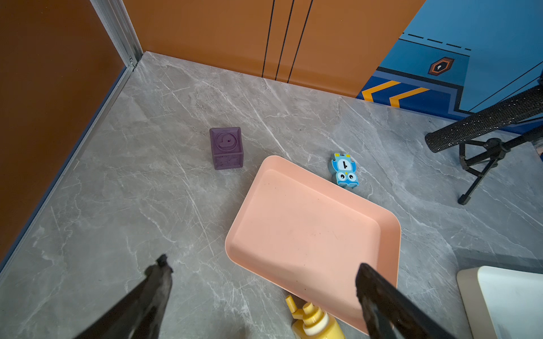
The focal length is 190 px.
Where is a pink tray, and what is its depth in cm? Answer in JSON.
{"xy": [306, 230], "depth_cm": 34.6}
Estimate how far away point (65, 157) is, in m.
0.369
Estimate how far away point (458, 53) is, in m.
0.417
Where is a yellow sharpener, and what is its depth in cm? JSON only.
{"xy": [315, 325], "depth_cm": 22.4}
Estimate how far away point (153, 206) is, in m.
0.324
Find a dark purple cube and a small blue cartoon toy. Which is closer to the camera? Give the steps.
Dark purple cube: at (227, 149), depth ≈ 33.4 cm
Small blue cartoon toy: at (342, 165), depth ≈ 39.4 cm
Compare the depths: 33.4 < 39.4
Answer: dark purple cube
